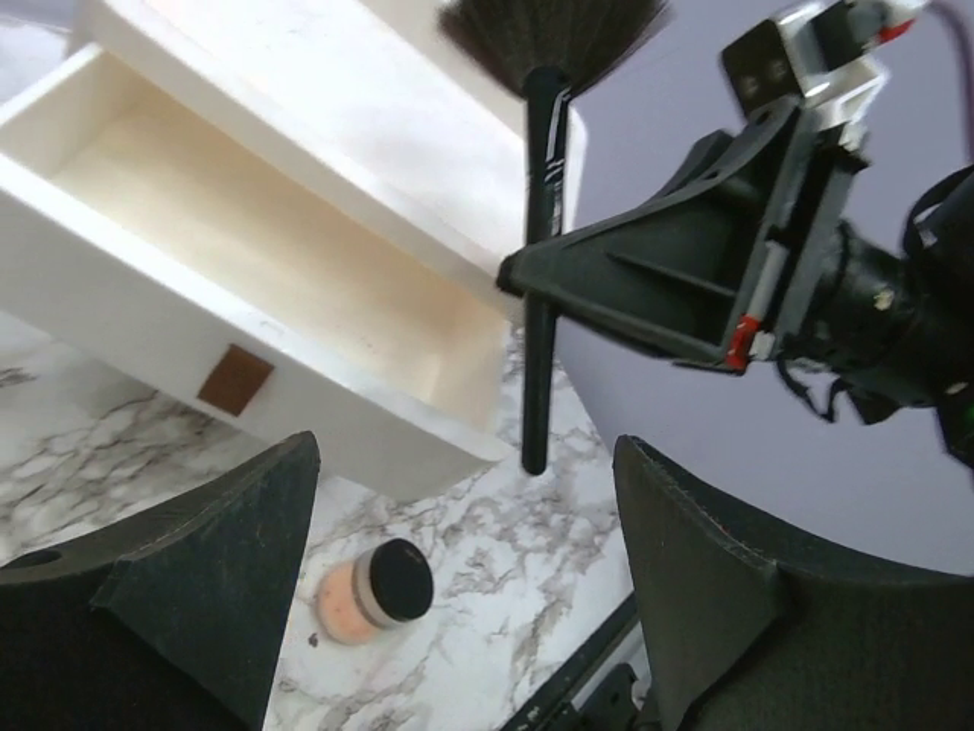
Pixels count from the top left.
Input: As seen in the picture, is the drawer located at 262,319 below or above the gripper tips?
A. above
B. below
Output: A
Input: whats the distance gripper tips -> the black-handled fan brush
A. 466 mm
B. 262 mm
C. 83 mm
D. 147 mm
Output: D
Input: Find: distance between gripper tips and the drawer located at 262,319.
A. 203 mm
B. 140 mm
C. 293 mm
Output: B
